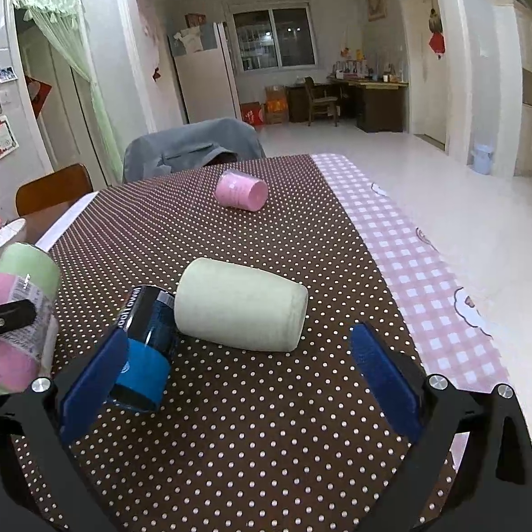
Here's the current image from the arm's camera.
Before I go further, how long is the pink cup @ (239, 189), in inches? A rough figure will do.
Approx. 3 in
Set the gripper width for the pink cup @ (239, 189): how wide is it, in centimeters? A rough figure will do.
Approx. 6 cm
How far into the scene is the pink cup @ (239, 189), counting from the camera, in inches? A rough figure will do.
Approx. 17 in
